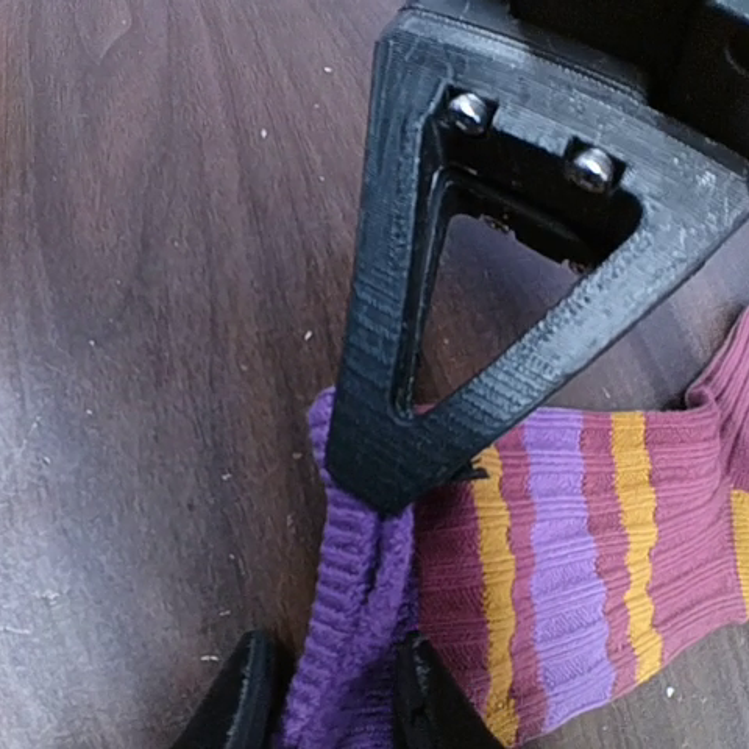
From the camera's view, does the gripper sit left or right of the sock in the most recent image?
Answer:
left
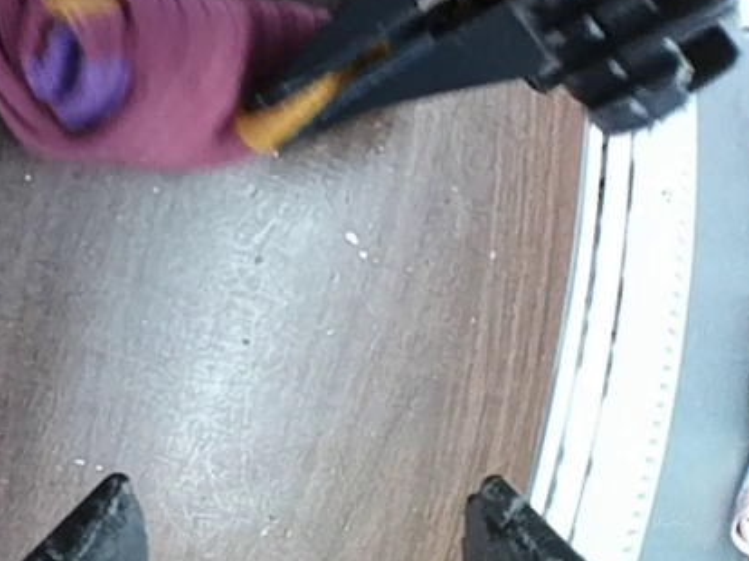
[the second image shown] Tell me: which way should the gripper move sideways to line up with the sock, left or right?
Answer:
left
